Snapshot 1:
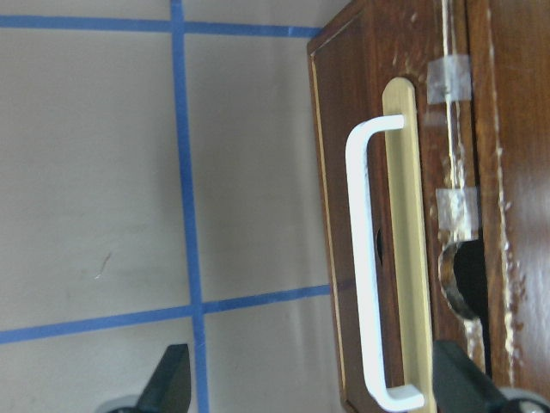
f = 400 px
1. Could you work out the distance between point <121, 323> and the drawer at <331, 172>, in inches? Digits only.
8.8
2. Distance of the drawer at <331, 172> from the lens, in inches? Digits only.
13.9
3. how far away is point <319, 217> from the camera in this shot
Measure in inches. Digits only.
15.1
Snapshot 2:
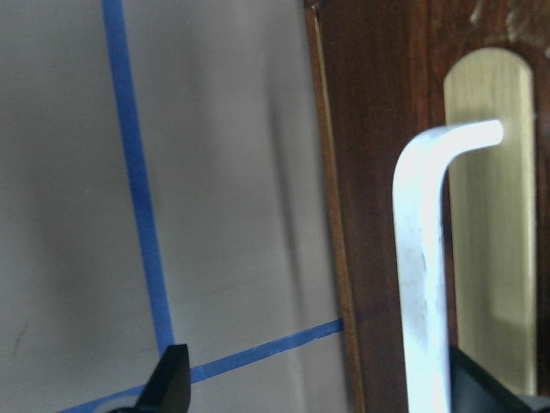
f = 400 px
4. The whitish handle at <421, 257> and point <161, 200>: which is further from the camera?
point <161, 200>
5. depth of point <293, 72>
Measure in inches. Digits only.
10.2
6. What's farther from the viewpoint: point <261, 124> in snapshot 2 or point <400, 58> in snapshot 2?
point <261, 124> in snapshot 2
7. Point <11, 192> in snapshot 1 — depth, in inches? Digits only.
12.3
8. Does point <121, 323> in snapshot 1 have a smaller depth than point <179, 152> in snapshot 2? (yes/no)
No
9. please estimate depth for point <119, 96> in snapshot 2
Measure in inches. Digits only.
8.5
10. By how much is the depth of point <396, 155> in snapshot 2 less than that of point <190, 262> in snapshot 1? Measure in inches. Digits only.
5.8
